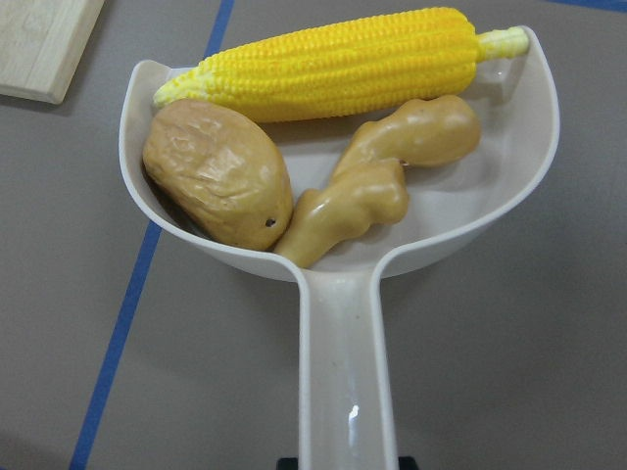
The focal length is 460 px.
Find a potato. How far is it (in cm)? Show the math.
Location: (210, 157)
Edges: (162, 109), (284, 231)
Size in the image = √((284 − 162)² + (231 − 109)²) = 173 px
Real size ≈ 8.4 cm
Distance from the camera = focal length × real size / size in the image = 460 × 8.4 / 173 = 22.3 cm
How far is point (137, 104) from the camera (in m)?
0.237
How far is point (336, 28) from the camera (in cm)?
24.2
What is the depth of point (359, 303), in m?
0.158
